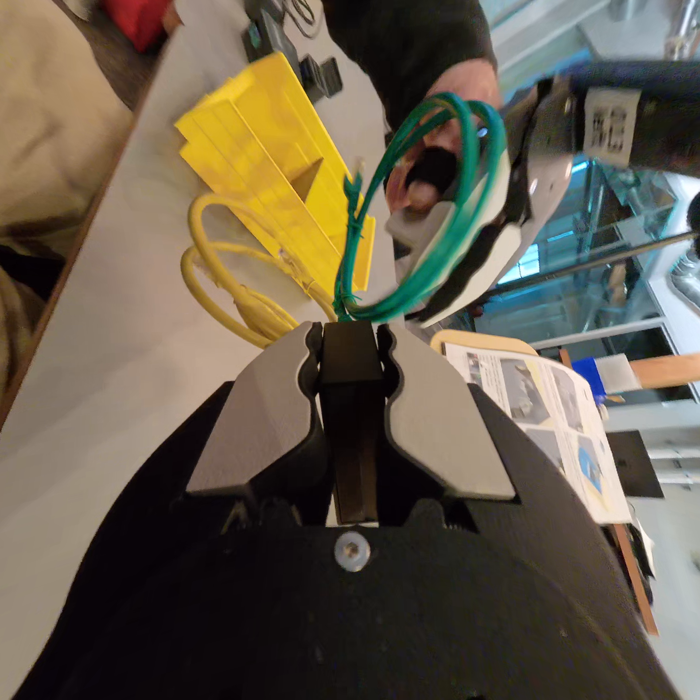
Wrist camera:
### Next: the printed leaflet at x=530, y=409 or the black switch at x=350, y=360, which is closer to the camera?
The black switch

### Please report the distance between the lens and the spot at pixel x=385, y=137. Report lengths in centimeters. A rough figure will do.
143 centimeters

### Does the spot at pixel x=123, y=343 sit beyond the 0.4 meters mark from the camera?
No

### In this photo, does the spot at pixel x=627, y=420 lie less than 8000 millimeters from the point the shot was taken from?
Yes

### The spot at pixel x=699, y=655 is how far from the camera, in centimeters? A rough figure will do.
280 centimeters

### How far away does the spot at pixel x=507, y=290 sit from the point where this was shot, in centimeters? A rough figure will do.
186 centimeters

